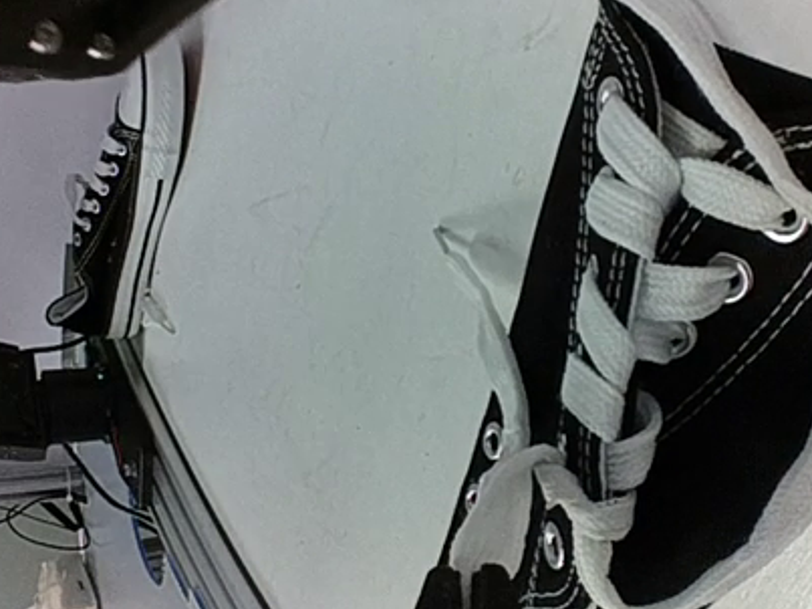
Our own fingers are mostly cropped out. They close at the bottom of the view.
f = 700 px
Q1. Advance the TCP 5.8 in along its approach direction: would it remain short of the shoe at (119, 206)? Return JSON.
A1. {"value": true}

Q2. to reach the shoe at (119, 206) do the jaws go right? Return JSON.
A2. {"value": false}

